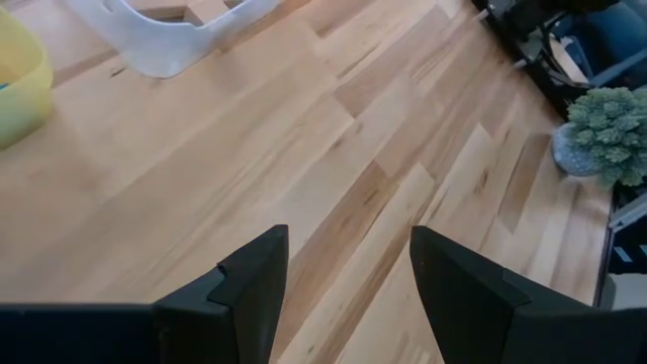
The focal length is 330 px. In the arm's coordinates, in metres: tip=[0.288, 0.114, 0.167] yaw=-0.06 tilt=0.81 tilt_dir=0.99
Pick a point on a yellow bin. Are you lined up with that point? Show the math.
Yellow bin: at (30, 111)
Going straight down, the gripper lands at: (237, 274)
Error right in the picture ≈ -0.142 m
Error up in the picture ≈ 0.091 m
Picture right, in the arm's axes = (cos(yaw), sin(yaw)) = (cos(-0.06), sin(-0.06)) = (0.998, -0.060)
Picture up, in the arm's axes = (-sin(yaw), cos(yaw)) = (0.060, 0.998)
Move = error right × picture right + error up × picture up = -0.142 × (0.998, -0.060) + 0.091 × (0.060, 0.998) = (-0.136, 0.099) m
Goal = tip + move = (0.288, 0.114) + (-0.136, 0.099) = (0.152, 0.213) m
Distance to move = √((-0.136)² + 0.099²) = 0.168 m
Lined up (within 0.02 m)? 0.168 ≥ 0.02, so no
